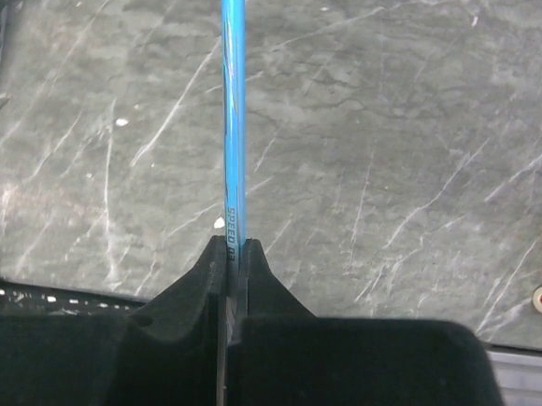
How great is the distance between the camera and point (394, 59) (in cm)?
32.5

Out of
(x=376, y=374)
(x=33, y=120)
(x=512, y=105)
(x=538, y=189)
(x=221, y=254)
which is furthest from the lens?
(x=538, y=189)

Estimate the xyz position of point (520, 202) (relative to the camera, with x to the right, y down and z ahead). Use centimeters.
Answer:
(23.5, -0.1, 39.0)

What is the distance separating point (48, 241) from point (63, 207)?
29mm

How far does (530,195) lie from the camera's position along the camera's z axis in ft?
1.283

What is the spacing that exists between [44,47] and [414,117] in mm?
286

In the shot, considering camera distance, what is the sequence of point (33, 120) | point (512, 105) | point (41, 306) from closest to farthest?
point (33, 120) < point (41, 306) < point (512, 105)

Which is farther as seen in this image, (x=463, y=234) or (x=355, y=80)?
(x=463, y=234)

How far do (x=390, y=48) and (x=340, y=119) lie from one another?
6.8 cm

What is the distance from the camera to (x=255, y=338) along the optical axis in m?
0.033

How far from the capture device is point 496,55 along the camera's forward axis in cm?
34.6

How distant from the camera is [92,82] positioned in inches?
10.88

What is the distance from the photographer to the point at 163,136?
0.974ft

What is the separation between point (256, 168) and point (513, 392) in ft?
1.253

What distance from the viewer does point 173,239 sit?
318 millimetres

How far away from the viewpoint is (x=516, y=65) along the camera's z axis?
35.3 cm

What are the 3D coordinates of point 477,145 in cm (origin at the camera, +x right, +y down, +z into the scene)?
(18.1, -5.1, 36.3)

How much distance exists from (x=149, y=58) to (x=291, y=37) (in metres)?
0.105

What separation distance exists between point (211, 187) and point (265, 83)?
0.089 m

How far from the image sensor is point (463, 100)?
0.349 m

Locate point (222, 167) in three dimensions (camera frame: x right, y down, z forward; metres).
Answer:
(-0.038, -0.028, 0.313)

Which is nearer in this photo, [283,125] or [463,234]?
[283,125]
